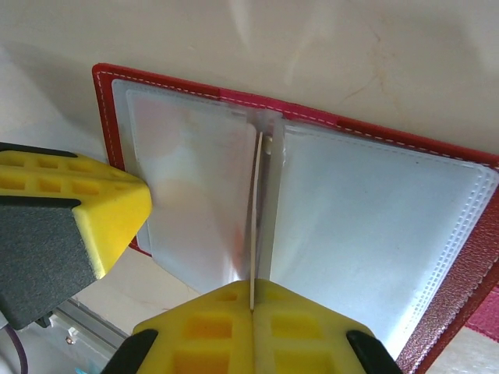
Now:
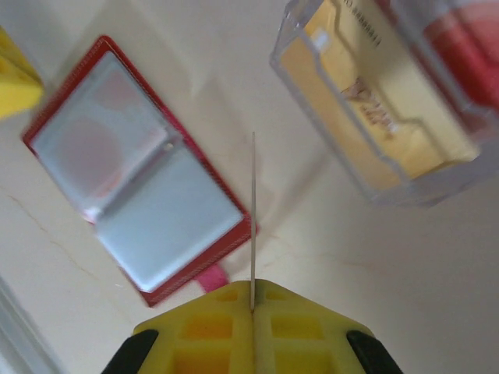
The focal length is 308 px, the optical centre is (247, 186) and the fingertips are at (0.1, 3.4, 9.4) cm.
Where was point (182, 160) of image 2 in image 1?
[300, 149]
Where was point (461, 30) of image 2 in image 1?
out of view
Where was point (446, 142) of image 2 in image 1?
out of view
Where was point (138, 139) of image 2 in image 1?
[224, 165]
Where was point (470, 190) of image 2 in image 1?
out of view
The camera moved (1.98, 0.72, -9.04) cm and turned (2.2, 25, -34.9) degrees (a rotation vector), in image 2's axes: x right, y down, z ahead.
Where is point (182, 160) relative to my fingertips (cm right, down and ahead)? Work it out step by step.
Match in image 1: (300, 149)
Lens distortion: small
With the camera's turn undone = (300, 149) rotated by (-2.2, -25, 34.9) degrees = (180, 157)
Disparity in y = 157 - 160 = -3 px, too small to triangulate
Depth ≈ 18.6 cm
Right of the camera = (x - centre x) * depth / focal length = (182 - 247) * 18.6 / 308 = -3.9 cm
Down from the camera = (y - centre y) * depth / focal length = (160 - 186) * 18.6 / 308 = -1.6 cm
Offset = (right, down, depth) - fingertips = (-3.9, -1.6, 18.6) - (0.1, 3.4, 9.4) = (-4.0, -5.0, 9.2) cm
Between the fingers? no
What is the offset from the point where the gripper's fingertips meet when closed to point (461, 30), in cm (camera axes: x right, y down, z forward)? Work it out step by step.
Match in image 1: out of view, so can't triangulate
Depth ≈ 11.2 cm
Right of the camera ≈ 7.9 cm
Down from the camera ≈ -5.8 cm
Offset = (right, down, depth) - fingertips = (7.9, -5.8, 11.2) - (0.1, 3.4, 9.4) = (7.8, -9.2, 1.8) cm
Between the fingers? no
